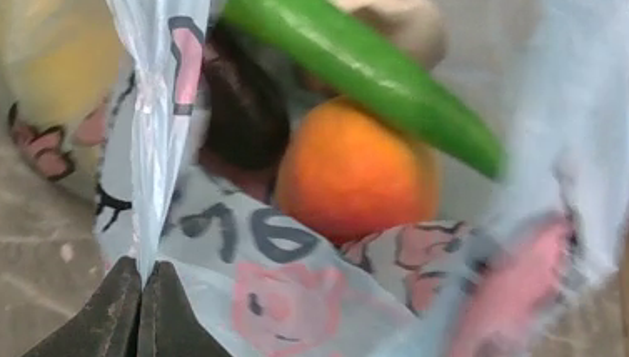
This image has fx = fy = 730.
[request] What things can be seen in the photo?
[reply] Printed plastic bag, round orange fruit, long green vegetable, dark purple vegetable, black gripper
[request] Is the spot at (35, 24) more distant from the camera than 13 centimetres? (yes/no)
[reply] yes
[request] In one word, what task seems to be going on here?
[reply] Bagging
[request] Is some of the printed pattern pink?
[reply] Yes, it is.
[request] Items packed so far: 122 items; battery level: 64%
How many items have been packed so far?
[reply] 122 items
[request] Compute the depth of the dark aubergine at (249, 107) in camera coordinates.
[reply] It's roughly 35.2 centimetres from the lens.
